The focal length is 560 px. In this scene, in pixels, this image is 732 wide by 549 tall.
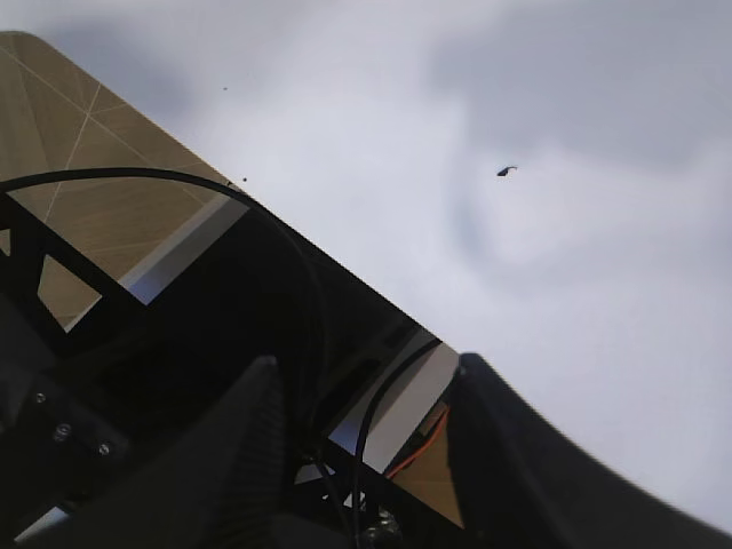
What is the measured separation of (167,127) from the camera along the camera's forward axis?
1.051ft

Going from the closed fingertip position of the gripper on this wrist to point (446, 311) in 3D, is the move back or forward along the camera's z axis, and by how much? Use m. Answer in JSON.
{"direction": "forward", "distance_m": 0.171}

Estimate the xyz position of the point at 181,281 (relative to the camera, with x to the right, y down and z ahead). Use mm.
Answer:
(-193, 30, 580)

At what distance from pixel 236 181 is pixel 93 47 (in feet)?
0.374

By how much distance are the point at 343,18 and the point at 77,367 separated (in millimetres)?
285

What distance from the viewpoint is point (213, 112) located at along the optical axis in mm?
308

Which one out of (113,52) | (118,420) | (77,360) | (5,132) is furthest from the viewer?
(5,132)

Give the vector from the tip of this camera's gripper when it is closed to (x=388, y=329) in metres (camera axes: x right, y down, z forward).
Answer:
(0.025, 0.067, 0.554)

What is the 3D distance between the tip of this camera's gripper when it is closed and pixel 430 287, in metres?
0.174

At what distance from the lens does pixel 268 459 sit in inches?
3.97

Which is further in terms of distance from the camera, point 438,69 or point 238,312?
point 238,312

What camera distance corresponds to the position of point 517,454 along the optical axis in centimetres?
7.9

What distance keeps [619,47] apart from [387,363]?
513 millimetres

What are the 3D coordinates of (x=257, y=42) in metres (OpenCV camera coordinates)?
(-0.057, -0.108, 0.290)

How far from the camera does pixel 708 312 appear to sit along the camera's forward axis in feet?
0.831

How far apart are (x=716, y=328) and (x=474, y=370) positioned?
20.0 cm

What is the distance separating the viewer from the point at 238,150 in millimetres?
308

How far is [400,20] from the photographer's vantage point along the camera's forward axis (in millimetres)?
265

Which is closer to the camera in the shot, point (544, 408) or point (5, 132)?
point (544, 408)

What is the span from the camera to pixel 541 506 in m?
0.067

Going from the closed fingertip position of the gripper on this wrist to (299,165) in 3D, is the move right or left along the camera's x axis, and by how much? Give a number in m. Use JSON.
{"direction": "left", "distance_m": 0.036}

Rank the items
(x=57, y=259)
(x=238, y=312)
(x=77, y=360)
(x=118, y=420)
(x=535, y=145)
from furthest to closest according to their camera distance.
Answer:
(x=238, y=312) > (x=57, y=259) > (x=77, y=360) > (x=118, y=420) > (x=535, y=145)

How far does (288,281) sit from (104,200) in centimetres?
96.7

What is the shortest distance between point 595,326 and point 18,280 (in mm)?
430

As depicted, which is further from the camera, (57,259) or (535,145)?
(57,259)

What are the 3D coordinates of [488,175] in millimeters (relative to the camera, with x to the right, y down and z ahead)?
(58, -37, 269)

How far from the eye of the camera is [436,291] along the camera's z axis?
291 mm
